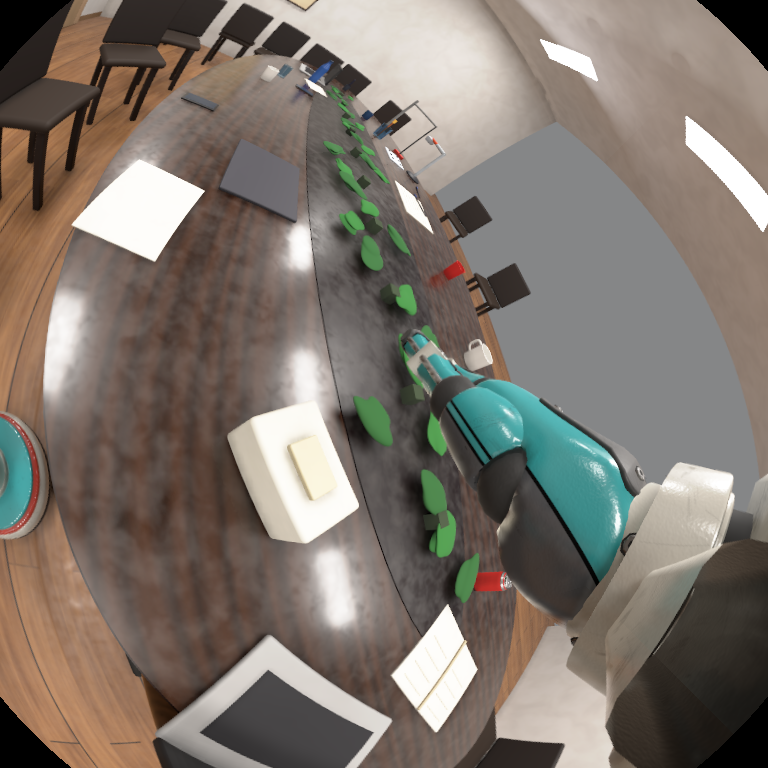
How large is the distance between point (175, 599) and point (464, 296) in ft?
5.596

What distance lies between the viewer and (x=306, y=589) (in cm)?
40.4

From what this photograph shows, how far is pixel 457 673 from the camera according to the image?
53.5cm

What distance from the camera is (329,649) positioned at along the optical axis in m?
0.373

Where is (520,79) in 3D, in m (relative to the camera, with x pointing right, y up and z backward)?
(2.431, 5.423, -2.891)

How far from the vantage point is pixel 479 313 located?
368.8cm

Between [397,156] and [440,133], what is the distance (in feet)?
12.288

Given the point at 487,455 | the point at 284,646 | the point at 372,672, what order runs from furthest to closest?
the point at 372,672, the point at 284,646, the point at 487,455

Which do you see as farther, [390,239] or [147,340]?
[390,239]

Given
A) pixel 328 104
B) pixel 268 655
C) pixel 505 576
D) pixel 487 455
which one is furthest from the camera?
pixel 328 104

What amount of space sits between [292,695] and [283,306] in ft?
2.413

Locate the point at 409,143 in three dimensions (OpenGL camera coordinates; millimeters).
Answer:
(483, 4557, -4360)

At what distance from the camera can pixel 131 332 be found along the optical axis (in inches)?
13.18

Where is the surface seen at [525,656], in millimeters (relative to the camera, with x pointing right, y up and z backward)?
(1707, -3288, -2231)

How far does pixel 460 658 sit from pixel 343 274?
1147 millimetres

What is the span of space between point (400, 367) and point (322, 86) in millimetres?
2513

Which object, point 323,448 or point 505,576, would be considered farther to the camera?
point 505,576

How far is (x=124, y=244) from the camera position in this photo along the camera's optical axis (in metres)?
0.339

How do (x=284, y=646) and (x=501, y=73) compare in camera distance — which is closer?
(x=284, y=646)

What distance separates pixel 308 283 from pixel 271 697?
83.5 cm

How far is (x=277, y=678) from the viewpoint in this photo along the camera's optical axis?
0.275 m

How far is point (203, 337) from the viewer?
1.422ft

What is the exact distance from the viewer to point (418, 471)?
730mm
